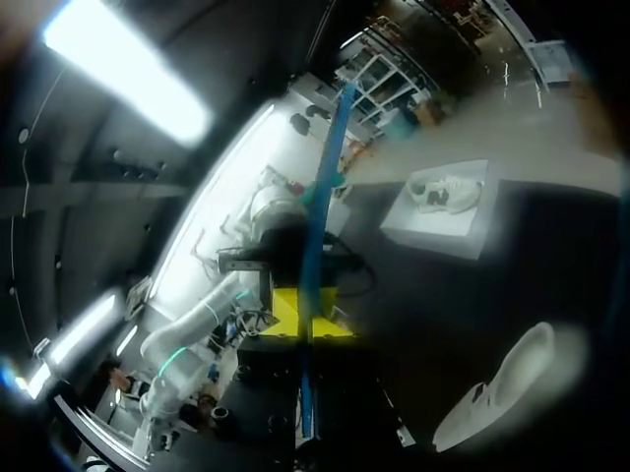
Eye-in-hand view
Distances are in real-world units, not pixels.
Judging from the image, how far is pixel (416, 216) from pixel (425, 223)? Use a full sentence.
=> As the crow flies, pixel (416, 216) to pixel (425, 223) is 0.2 feet.
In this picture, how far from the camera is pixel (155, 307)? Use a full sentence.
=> The distance from the camera to pixel (155, 307) is 13.7 feet.
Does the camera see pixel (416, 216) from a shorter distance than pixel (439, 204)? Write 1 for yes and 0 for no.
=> 0
